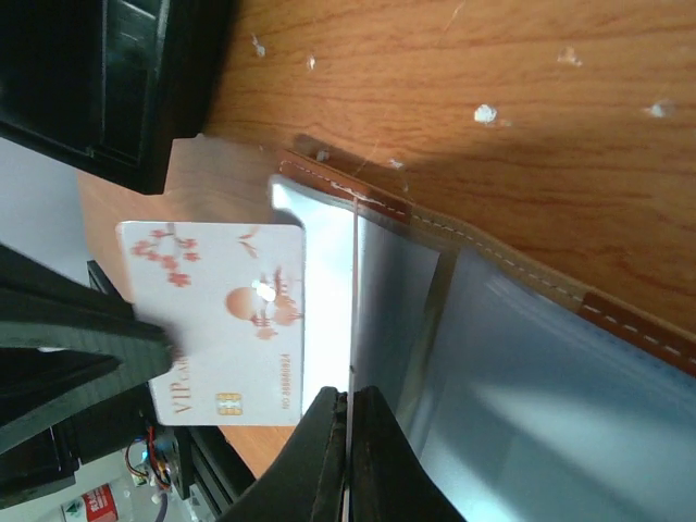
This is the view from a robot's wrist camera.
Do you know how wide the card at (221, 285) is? 5.0 cm
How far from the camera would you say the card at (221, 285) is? 13.7 cm
